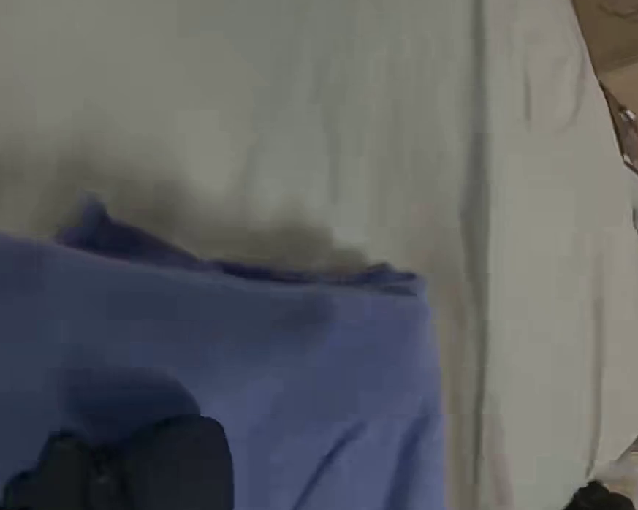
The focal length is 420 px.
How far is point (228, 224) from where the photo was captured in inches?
7.11

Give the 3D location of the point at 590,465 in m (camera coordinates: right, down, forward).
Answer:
(0.255, 0.225, 0.324)

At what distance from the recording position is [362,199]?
0.732 ft

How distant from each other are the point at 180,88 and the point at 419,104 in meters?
0.16

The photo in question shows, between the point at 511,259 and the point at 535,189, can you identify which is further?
the point at 535,189

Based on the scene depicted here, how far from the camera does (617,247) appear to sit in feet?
1.54

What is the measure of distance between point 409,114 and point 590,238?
0.31 meters

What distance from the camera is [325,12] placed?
22.7 cm

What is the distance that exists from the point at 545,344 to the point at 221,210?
27.8cm

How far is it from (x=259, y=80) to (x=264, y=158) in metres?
0.04

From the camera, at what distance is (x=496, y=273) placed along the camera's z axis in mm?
281

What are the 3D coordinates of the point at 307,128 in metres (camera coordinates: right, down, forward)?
(-0.008, -0.064, 0.210)

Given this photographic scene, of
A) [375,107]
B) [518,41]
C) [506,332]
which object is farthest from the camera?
[518,41]

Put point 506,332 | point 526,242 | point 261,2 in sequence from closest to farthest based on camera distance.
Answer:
point 261,2 → point 506,332 → point 526,242

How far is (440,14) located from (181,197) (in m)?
0.26

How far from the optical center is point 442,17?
299 mm

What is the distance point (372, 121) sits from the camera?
23.6cm

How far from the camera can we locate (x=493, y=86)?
32.7 centimetres

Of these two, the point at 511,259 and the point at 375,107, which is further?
the point at 511,259

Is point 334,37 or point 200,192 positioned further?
point 334,37

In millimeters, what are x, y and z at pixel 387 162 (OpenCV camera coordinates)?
(39, -54, 238)

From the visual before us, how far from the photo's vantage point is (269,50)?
20.2 cm

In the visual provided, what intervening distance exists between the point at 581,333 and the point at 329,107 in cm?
32.6
